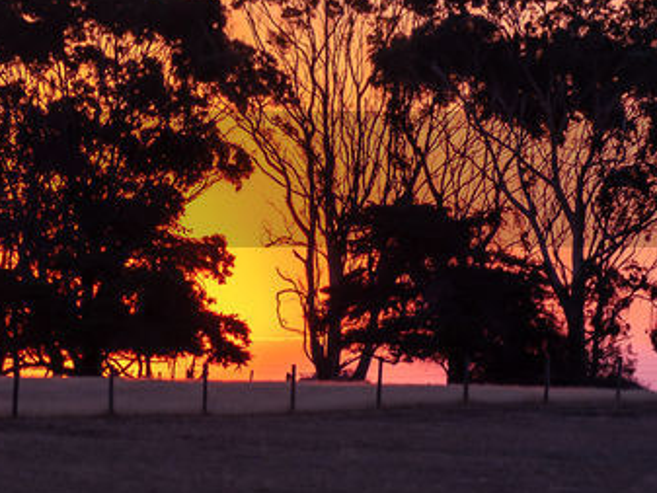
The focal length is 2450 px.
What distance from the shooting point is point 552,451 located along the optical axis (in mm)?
65825

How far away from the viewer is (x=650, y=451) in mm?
66307

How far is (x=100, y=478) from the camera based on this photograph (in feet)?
173

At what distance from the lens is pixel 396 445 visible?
65015 mm

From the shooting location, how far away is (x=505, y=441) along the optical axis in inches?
2677

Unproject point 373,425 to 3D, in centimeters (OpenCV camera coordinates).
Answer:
(126, 512, 7043)

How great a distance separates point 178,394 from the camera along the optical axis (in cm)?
7454

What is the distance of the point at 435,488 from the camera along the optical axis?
5373cm

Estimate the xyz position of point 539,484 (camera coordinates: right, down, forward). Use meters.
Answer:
(4.72, 5.36, 56.02)

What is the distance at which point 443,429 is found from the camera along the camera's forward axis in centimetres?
7010

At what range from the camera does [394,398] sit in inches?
3079
